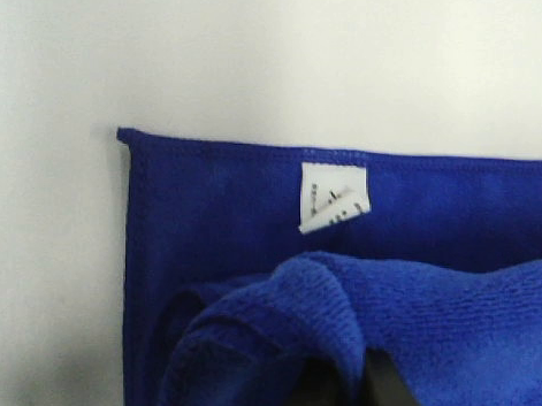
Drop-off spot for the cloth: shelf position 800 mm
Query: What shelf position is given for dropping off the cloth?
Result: The shelf position given is 800 mm.
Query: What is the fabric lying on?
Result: A plain whitish surface.
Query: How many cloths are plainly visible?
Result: One.
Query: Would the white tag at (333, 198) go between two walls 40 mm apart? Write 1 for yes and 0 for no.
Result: 1
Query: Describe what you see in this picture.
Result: A blue cloth with stitched edges lies on a plain, pale surface. Part of it is folded or bunched up toward the bottom of the view, where there is also a dark, blurry shape. A small label with dark printing is attached near its top edge.
